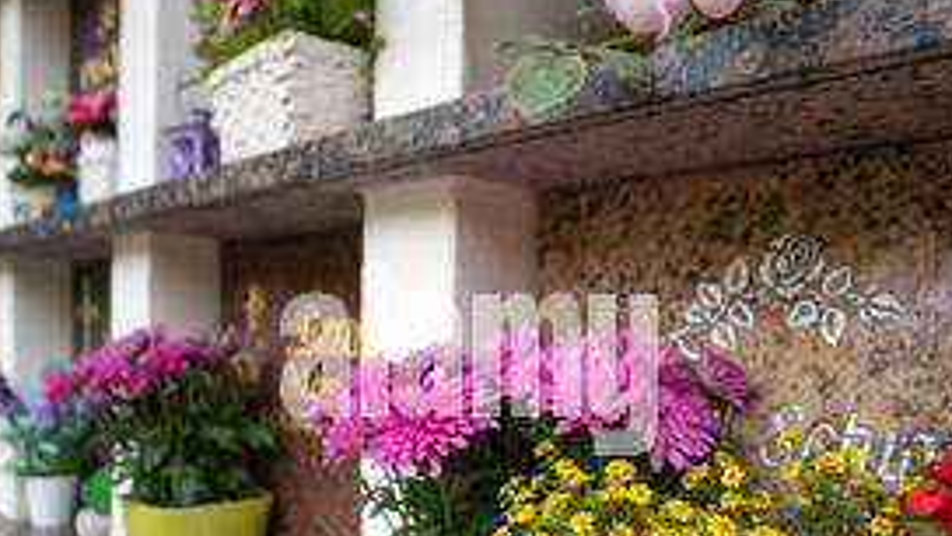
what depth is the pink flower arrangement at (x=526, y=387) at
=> 56.1 cm
